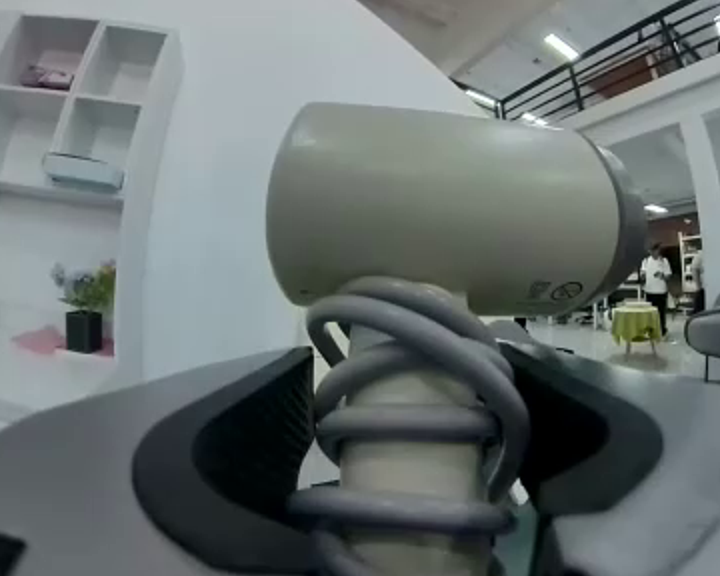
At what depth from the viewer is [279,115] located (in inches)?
44.85

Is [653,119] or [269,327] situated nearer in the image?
[269,327]

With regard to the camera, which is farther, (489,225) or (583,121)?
(583,121)

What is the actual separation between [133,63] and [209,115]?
14.50 inches

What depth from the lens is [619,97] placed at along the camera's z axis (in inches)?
77.48

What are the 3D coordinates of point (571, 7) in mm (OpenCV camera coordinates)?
(3307, -4255, 2668)

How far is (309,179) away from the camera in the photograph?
9.3 centimetres

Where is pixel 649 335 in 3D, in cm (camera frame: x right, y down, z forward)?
(383.4, 91.1, 315.7)

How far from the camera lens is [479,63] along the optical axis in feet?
13.385

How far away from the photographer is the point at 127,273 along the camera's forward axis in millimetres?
857

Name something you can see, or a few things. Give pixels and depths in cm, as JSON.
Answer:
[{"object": "cream hair dryer", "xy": [455, 211], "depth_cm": 9.1}]

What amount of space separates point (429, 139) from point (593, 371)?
91mm

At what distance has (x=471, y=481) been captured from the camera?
0.290 ft

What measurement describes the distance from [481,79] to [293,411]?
652.0 cm

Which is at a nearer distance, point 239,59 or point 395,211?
point 395,211

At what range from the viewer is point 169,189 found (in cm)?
103.1

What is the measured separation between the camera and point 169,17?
890 millimetres

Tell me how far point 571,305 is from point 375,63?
5.441 feet
